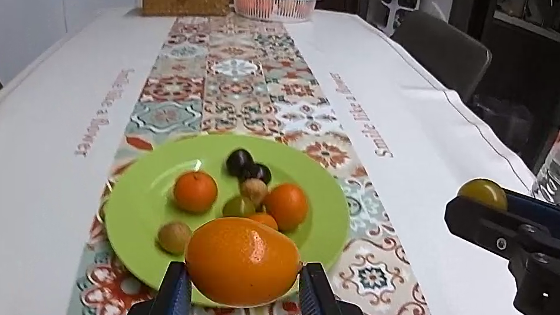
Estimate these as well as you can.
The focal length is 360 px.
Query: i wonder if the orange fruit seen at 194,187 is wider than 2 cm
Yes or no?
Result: Yes
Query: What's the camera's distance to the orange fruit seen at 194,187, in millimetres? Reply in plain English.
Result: In this image, the depth of the orange fruit seen at 194,187 is roughly 316 mm.
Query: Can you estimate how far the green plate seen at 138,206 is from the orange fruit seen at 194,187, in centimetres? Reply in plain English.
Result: The direct distance between the orange fruit seen at 194,187 and the green plate seen at 138,206 works out to 5.6 cm.
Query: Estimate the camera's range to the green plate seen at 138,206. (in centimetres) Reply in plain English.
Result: From the viewpoint of this photo, the green plate seen at 138,206 is 32.0 cm away.
